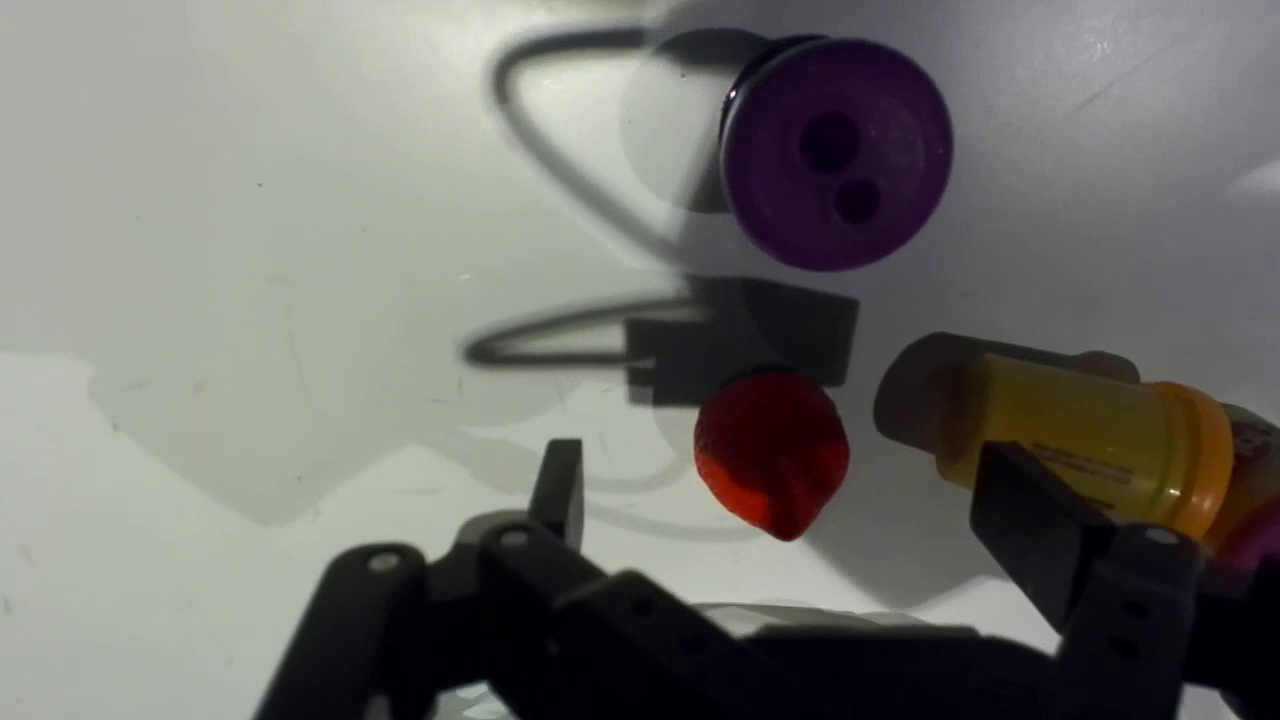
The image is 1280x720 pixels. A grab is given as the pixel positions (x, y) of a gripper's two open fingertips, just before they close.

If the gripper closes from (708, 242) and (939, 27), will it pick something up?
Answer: Yes

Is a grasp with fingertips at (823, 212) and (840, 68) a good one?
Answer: No

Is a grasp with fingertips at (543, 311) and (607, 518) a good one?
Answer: No

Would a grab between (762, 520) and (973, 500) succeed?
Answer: No

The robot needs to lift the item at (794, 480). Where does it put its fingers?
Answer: [[659, 434], [876, 409]]

